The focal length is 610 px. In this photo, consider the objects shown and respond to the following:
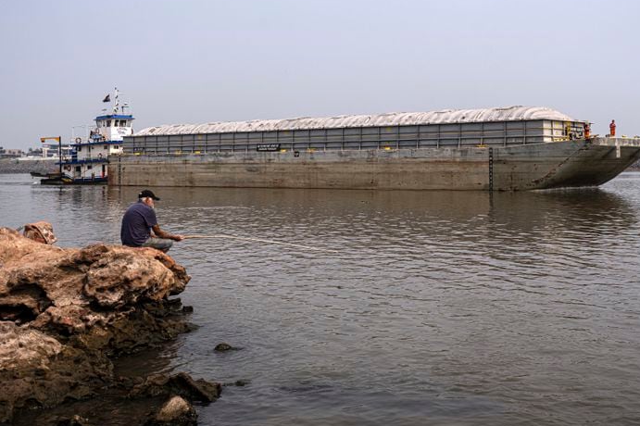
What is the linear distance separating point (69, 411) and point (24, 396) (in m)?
0.66

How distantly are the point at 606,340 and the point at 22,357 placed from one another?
29.0 ft

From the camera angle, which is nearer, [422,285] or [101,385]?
[101,385]

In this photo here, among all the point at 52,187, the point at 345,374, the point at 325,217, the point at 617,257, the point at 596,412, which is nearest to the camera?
the point at 596,412

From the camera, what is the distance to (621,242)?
20606 millimetres

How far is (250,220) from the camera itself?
2918cm

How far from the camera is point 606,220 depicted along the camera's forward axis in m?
27.1

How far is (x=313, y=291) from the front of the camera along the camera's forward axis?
13.7 m

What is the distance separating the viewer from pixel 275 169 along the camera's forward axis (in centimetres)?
5699

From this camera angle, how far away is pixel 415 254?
18.6m

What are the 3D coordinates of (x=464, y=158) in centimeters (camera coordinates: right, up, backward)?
(1121, 421, -4733)

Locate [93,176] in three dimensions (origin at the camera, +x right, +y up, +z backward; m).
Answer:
(-27.37, 4.42, -74.09)

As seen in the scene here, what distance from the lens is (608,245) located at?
1980 centimetres

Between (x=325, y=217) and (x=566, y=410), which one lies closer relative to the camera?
(x=566, y=410)

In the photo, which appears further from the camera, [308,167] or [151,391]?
[308,167]

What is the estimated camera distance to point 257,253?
19215 mm

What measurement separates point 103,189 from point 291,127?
21.2 meters

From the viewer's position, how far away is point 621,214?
3027cm

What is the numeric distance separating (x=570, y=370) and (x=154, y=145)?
67.4 meters

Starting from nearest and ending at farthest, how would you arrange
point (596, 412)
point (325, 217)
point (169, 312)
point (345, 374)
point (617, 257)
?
point (596, 412) → point (345, 374) → point (169, 312) → point (617, 257) → point (325, 217)

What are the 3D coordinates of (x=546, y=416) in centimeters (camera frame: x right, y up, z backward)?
(266, -239, -720)

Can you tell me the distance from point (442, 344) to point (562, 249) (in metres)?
10.9

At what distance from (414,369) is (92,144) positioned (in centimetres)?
7401
